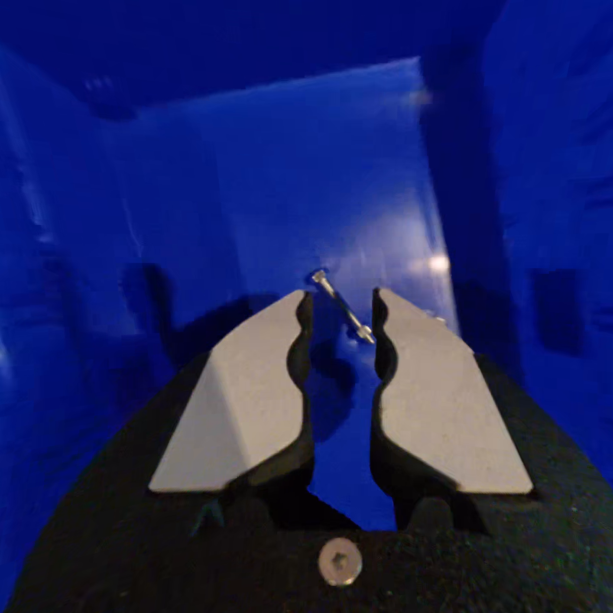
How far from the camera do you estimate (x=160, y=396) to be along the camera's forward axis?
0.278 feet

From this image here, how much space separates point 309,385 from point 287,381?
10.2 cm

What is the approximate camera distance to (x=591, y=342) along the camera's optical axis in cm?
12.9

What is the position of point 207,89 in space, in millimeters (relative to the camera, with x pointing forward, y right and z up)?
(172, -44, 98)

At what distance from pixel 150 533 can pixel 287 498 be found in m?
0.027

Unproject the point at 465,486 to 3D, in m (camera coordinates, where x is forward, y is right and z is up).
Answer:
(0.059, 0.029, -0.033)

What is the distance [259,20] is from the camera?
5.43 inches

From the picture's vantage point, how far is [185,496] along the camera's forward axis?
63 millimetres

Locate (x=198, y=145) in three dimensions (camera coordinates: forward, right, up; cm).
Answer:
(18.0, -5.0, 7.6)

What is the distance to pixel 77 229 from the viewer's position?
0.493 feet

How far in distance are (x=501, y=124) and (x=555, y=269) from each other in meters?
0.073

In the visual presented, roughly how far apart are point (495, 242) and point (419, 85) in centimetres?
8.5

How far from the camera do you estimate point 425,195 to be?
0.571 feet

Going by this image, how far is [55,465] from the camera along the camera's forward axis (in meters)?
0.116

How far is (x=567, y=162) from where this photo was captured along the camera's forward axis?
0.414 ft

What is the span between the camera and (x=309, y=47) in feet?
0.505

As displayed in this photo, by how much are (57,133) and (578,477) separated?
0.200 m
